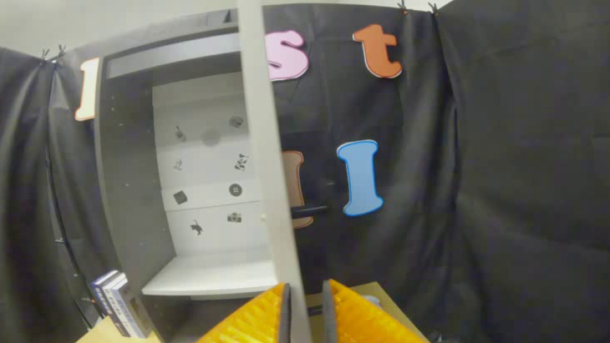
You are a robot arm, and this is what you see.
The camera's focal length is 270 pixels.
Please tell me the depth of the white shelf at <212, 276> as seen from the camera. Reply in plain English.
Close to 0.602 m.
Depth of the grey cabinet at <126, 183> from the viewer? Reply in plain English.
About 0.560 m from the camera.
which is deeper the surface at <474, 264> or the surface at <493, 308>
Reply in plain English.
That's the surface at <474, 264>.
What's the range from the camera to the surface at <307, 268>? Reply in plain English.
Roughly 1.048 m from the viewpoint.
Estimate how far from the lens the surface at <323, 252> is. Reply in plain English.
The surface at <323, 252> sits about 1.049 m away.
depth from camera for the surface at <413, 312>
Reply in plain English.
About 1.163 m from the camera.
